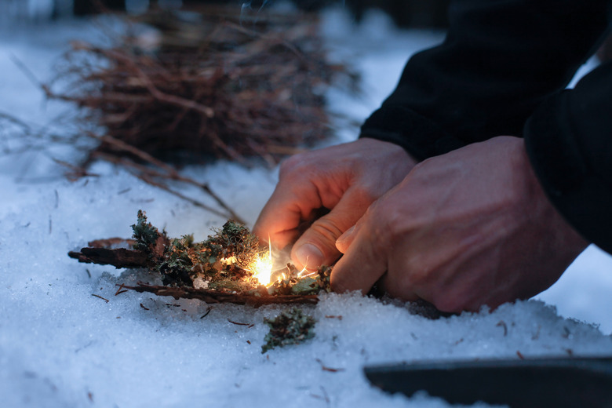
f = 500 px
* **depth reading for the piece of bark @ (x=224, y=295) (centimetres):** 26.4
